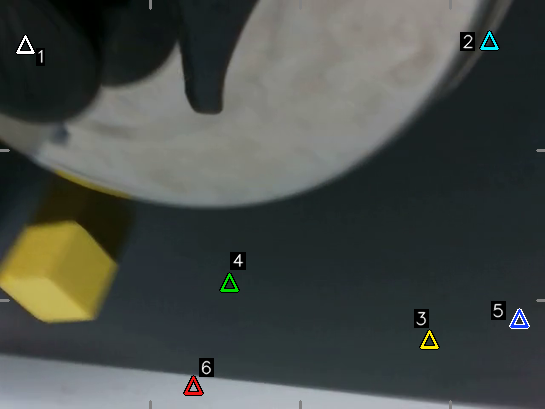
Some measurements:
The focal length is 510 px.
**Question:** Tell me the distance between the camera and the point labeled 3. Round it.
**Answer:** 31 cm

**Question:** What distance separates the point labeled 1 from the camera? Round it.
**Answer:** 10 cm

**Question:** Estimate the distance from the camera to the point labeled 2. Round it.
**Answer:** 16 cm

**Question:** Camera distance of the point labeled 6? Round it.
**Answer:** 42 cm

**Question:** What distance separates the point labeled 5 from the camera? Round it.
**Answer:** 27 cm

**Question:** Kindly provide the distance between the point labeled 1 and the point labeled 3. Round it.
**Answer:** 27 cm

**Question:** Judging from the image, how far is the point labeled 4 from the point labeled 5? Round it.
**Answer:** 16 cm

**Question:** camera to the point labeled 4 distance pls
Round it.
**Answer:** 30 cm

